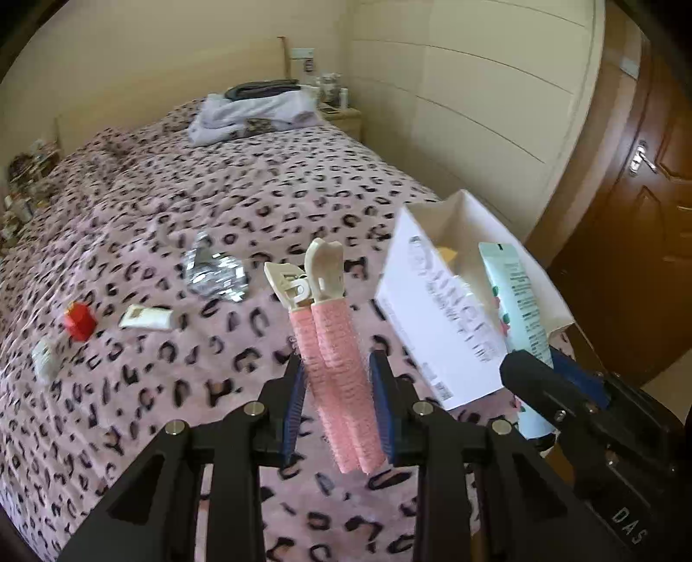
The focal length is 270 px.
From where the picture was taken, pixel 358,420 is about 10.6cm away.
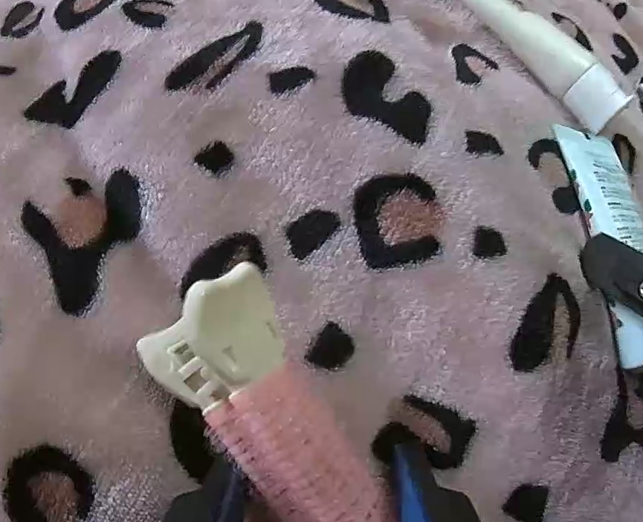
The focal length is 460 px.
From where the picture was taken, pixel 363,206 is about 13.6cm away.
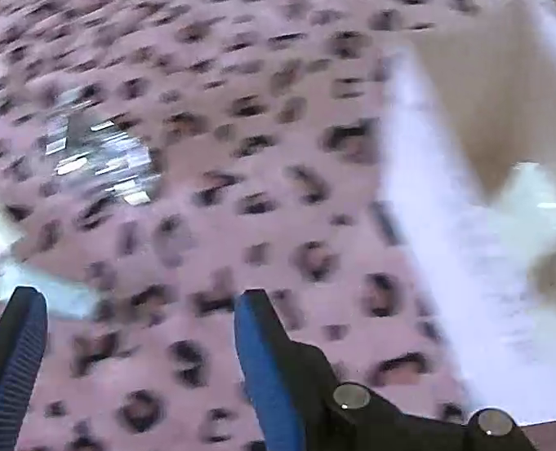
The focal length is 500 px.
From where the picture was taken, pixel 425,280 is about 35.0cm away.
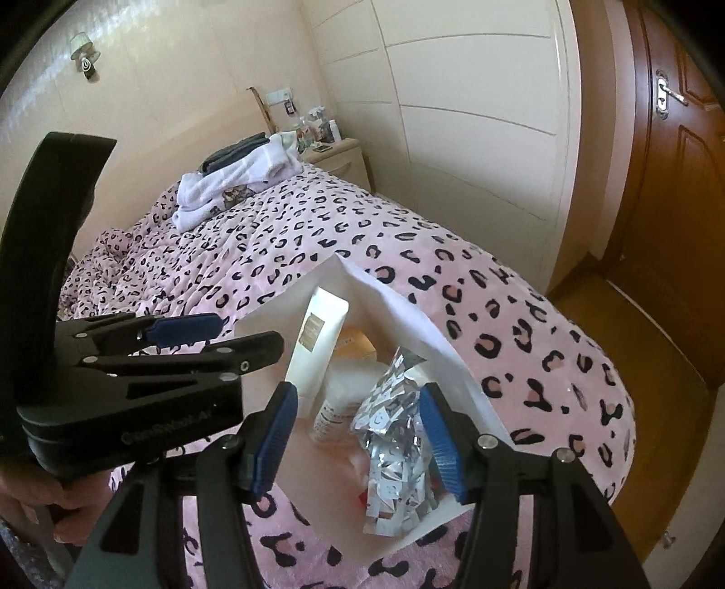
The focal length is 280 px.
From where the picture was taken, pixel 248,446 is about 7.5cm away.
